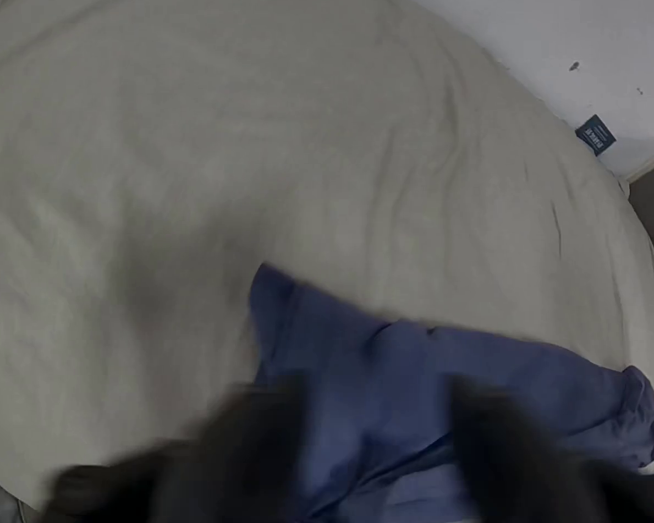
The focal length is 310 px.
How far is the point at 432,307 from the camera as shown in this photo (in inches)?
9.17

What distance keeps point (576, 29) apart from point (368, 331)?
3.861 ft

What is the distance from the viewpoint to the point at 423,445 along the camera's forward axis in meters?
0.173

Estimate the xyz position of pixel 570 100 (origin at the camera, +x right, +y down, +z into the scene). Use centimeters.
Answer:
(87.7, -59.1, 80.4)

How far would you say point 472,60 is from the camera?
561 mm

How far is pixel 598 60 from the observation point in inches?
25.00

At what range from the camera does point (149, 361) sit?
0.481 ft

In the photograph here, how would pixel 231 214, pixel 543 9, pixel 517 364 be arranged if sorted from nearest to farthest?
pixel 231 214
pixel 517 364
pixel 543 9

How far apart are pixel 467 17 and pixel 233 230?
1.049 m

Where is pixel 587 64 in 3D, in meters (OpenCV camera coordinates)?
(0.874, -0.683, 0.664)

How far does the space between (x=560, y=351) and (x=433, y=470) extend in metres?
0.202

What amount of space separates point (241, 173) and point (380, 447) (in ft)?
0.663

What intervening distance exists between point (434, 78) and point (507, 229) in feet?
0.843

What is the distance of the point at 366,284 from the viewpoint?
0.713 ft

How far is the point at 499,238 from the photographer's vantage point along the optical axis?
30.7 cm

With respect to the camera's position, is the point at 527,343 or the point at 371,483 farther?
the point at 527,343

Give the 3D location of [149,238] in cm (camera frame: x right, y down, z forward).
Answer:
(-10.7, -1.2, 17.0)

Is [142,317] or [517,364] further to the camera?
[517,364]

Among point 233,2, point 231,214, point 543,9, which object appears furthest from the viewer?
point 543,9

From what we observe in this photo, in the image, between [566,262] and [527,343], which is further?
[566,262]

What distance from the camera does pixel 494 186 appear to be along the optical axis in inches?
13.53

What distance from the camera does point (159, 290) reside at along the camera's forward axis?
163 mm

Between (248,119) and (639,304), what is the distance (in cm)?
83.7
